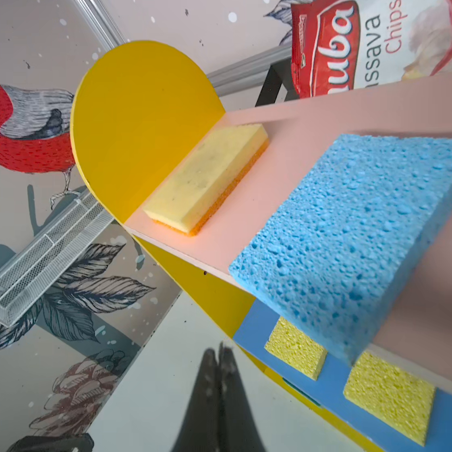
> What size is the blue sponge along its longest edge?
120 mm
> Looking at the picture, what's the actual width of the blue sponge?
76 mm
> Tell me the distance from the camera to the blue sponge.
130 mm
